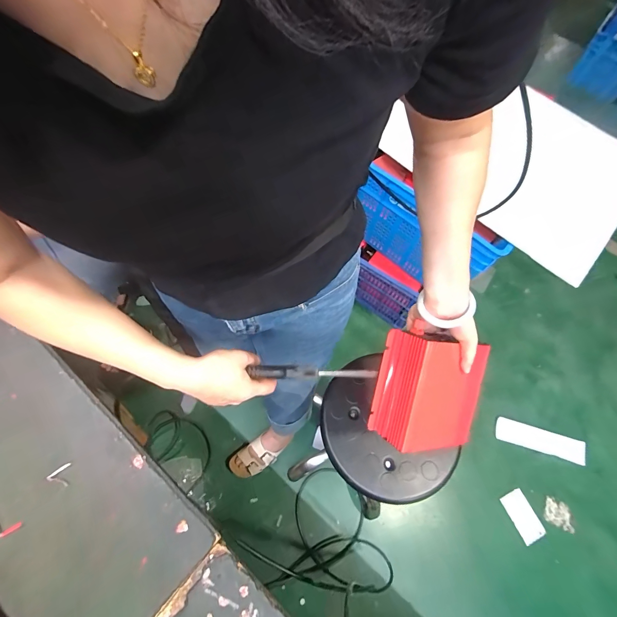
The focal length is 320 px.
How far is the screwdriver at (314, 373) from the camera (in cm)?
43.6
